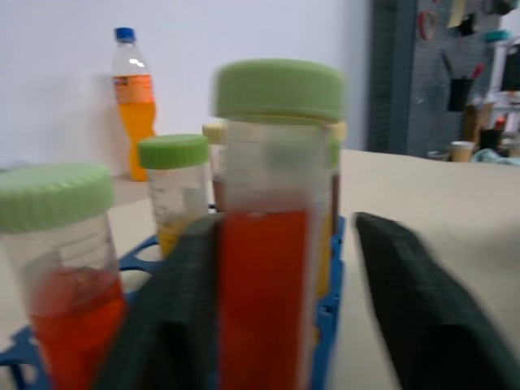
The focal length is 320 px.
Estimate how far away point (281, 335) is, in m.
0.086
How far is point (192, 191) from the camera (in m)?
0.160
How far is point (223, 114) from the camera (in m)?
0.081
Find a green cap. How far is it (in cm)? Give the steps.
Pixel: (179, 150)
Endpoints: (139, 154), (208, 148)
Apparent size = sqrt((208 - 139)^2 + (154 - 148)^2) = 69 px
Actual size ≈ 3.3 cm
Depth = focal length * actual size / apparent size = 320 * 3.3 / 69 = 15.3 cm
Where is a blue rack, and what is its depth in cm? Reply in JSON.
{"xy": [22, 353], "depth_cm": 12.7}
